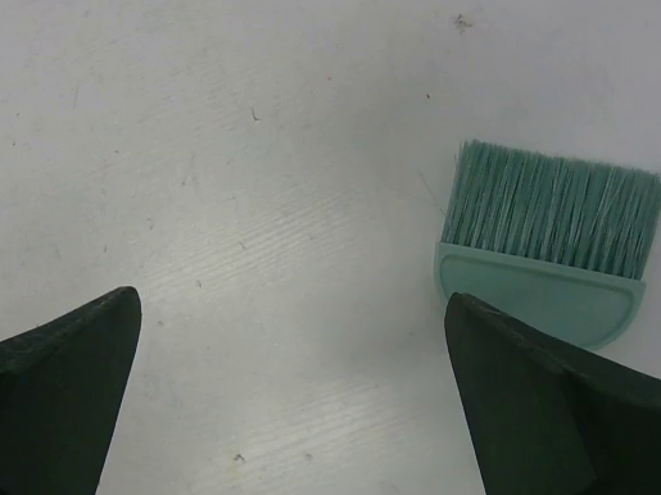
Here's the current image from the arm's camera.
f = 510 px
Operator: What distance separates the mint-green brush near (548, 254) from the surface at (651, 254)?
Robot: About 5.8 centimeters.
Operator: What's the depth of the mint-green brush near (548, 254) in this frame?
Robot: About 31.2 centimeters.
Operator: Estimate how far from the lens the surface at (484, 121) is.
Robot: About 31.7 centimeters.
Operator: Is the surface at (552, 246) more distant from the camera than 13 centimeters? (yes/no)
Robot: Yes.
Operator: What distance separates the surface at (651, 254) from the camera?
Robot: About 30.7 centimeters.
